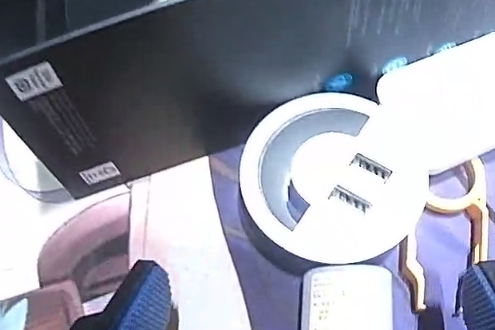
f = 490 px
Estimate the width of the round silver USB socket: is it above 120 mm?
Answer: no
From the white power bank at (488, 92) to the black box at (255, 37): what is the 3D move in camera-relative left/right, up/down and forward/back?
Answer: 77 mm left, 11 mm up, 37 mm back
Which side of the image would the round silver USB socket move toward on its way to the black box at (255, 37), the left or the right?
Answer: left
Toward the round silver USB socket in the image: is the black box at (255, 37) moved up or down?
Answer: down
